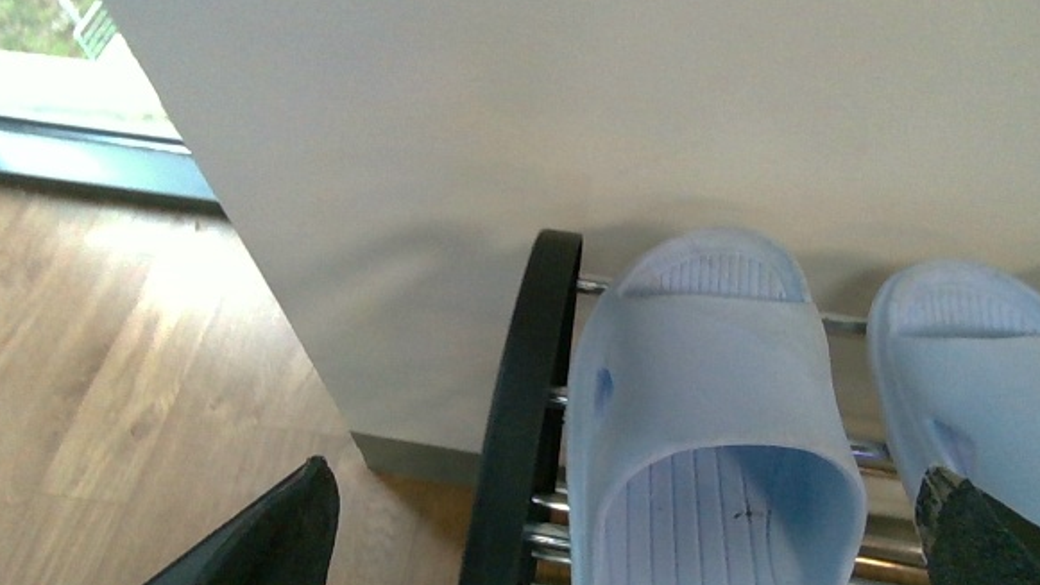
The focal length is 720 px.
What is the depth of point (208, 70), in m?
0.297
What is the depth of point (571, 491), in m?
0.244
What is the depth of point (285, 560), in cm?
8.3
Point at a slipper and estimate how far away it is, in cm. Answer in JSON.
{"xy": [718, 503], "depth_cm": 26.1}
